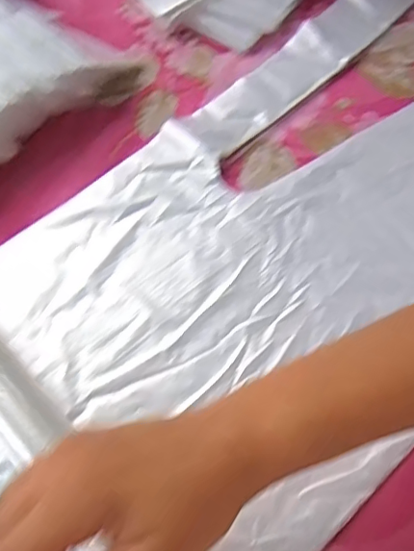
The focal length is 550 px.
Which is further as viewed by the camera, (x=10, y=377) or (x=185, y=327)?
(x=185, y=327)

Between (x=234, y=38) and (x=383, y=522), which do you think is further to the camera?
(x=234, y=38)

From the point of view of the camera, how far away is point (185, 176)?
445mm

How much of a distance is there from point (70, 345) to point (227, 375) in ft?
0.36

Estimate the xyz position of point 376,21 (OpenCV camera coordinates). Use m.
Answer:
(0.157, -0.234, 0.518)

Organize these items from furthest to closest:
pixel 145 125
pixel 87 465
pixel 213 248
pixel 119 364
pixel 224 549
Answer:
1. pixel 145 125
2. pixel 213 248
3. pixel 119 364
4. pixel 224 549
5. pixel 87 465

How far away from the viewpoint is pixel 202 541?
21.4 cm

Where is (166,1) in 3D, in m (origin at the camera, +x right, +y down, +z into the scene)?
(-0.036, -0.246, 0.515)

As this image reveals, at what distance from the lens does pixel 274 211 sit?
428mm

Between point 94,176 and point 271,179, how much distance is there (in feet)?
0.47

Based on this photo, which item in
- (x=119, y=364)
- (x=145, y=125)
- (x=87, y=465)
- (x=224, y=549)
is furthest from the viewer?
(x=145, y=125)

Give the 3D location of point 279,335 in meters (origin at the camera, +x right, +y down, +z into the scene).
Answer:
(0.051, 0.042, 0.380)

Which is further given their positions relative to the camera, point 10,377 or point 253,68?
point 253,68

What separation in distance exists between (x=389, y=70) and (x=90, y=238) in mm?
299

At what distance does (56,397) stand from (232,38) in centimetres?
35.2

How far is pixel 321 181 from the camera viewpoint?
1.431 feet

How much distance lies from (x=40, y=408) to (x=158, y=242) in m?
0.15

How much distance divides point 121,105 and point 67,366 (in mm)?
239

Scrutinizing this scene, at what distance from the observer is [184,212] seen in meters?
0.43

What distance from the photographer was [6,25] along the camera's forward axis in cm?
46.4

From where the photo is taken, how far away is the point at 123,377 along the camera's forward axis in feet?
1.21

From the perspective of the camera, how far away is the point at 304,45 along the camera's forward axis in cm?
50.2

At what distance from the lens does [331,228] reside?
0.42 meters
